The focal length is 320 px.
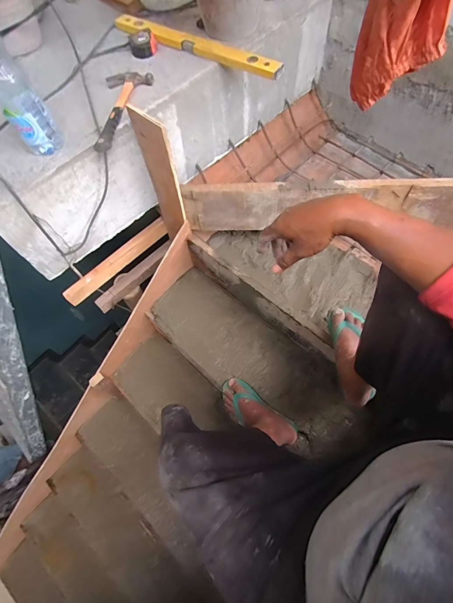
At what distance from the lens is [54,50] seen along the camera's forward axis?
0.922 metres

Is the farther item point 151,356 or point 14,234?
point 151,356

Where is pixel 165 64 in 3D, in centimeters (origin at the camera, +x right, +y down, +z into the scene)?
(-17.5, -67.9, 92.0)

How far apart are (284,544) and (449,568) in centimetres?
25.3

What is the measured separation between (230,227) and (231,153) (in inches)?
12.16

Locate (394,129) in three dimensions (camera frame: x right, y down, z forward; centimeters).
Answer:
(63.6, -64.9, 121.3)

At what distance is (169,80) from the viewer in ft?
2.887

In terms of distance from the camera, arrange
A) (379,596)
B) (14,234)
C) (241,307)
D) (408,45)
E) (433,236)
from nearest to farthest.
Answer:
(379,596), (433,236), (408,45), (14,234), (241,307)

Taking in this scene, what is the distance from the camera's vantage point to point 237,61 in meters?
0.865

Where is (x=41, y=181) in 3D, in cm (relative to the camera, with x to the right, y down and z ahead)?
(-44.2, -28.7, 76.8)

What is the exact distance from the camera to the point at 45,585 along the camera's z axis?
149.0 cm

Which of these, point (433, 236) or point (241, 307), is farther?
point (241, 307)

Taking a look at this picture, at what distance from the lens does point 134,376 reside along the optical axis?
1253 millimetres

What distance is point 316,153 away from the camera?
131.8 centimetres

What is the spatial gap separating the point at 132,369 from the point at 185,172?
75.8 centimetres

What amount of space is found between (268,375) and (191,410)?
0.373 metres

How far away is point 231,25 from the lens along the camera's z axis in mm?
914

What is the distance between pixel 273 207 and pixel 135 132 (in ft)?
1.428

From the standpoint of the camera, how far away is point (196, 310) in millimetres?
1181

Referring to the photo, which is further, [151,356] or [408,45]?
[151,356]

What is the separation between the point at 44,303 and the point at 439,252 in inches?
110.56

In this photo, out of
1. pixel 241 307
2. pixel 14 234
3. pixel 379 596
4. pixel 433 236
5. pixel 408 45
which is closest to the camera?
pixel 379 596

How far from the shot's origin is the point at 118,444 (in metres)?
1.313
